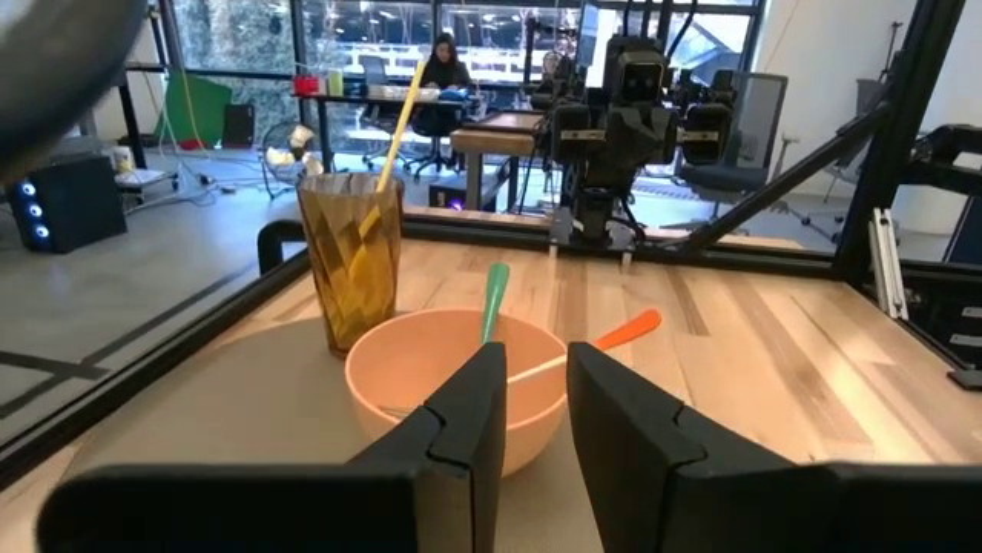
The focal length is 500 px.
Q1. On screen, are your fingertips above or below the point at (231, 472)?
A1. The fingertips appear above the point at (231, 472) in the picture.

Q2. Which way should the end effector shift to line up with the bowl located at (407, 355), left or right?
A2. Left, judging by the image.

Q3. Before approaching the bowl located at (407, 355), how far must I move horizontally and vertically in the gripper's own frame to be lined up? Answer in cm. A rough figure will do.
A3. The in-plane displacement from the gripper axis to the bowl located at (407, 355) amounts to 8 centimeters left and 13 centimeters down.

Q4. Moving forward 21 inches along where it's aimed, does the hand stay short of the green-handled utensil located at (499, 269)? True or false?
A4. false

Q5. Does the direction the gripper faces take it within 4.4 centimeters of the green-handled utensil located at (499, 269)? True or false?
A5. false

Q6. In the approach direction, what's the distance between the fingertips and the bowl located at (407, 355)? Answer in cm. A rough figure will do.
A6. 24 centimeters or so.

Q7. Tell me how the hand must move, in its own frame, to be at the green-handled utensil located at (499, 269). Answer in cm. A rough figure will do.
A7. It's 1 centimeter left, 7 centimeters down and 29 centimeters forward in the gripper's frame.

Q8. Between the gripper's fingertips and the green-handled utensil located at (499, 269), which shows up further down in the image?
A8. In the image, the gripper's fingertips appear further down.

